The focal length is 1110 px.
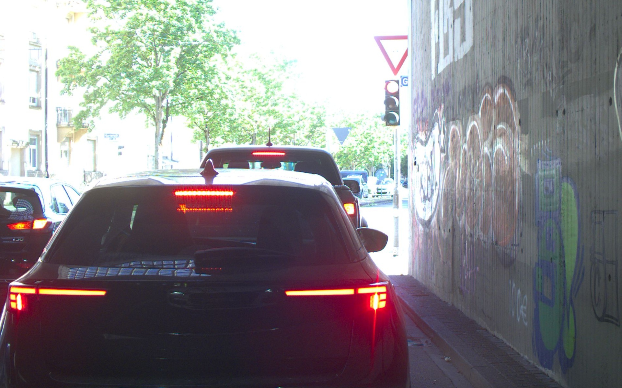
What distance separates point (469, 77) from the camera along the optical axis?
1139cm

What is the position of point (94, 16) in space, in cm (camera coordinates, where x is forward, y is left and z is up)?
(6411, 1239, 1000)

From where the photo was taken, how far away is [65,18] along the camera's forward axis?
6152 cm

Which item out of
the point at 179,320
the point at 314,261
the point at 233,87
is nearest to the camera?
the point at 179,320

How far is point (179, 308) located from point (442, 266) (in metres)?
9.36

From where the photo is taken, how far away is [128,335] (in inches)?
170

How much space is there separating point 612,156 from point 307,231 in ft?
8.27

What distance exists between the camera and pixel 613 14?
6416 mm

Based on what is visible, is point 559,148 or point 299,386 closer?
point 299,386

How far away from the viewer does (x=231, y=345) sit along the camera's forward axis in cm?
429

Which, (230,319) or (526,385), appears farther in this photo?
(526,385)

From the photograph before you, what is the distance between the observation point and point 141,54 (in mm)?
54278

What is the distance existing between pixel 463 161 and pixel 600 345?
526 centimetres

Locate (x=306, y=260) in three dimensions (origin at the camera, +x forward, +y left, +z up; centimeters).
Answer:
(468, 1, -29)

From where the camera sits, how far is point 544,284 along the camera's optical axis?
320 inches

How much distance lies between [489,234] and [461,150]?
1.91 m

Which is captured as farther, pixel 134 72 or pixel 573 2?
pixel 134 72

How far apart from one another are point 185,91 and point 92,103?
489 centimetres

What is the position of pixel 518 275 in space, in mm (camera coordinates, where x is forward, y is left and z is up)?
(9027, -1707, -691)

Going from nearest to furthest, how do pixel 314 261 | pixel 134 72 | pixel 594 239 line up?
pixel 314 261
pixel 594 239
pixel 134 72

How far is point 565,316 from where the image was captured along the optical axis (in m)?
7.45

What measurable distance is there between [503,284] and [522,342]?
1.01m

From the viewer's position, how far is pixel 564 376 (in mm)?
7410
